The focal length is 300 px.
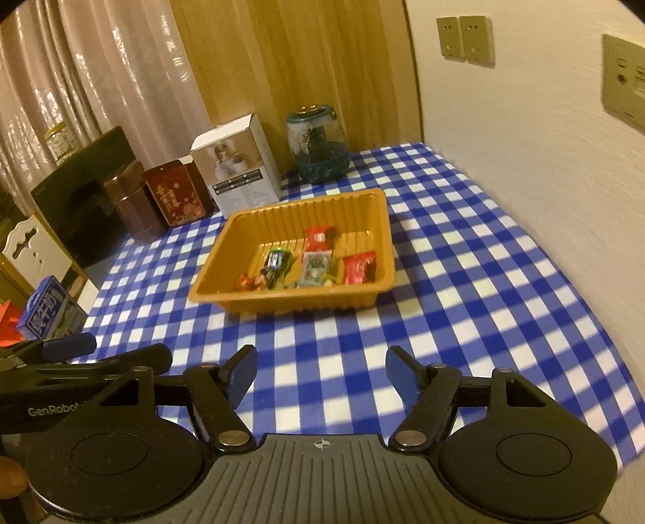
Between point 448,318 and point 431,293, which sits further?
point 431,293

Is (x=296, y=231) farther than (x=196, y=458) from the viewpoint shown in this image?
Yes

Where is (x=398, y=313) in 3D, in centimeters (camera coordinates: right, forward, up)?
(9.5, 36.9, -4.4)

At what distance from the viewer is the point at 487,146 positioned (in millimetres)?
447

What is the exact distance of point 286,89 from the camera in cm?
58.5

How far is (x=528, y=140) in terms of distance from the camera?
330 millimetres

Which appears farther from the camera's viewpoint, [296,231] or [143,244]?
[143,244]

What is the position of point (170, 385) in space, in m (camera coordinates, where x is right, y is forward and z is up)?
(-0.047, 0.080, -0.033)

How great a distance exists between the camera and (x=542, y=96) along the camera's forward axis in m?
0.26

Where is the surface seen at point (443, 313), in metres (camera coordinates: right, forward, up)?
(0.149, 0.351, -0.043)

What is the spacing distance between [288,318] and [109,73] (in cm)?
164.7

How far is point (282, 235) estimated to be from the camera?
0.52 meters

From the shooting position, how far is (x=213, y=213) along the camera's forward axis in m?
0.68

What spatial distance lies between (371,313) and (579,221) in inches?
12.27

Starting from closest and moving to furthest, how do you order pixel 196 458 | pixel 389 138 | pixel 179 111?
pixel 196 458 → pixel 389 138 → pixel 179 111

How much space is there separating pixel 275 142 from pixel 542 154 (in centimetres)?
57.4

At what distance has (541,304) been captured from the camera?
31.4 cm

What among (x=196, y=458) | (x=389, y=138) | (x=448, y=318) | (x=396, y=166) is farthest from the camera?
(x=389, y=138)

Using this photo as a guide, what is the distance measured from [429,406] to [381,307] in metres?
0.32

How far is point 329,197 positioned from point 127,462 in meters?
0.47

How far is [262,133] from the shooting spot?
2.018 ft

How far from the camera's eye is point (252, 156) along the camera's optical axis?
1.812 feet

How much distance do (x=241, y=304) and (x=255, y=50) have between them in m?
0.55
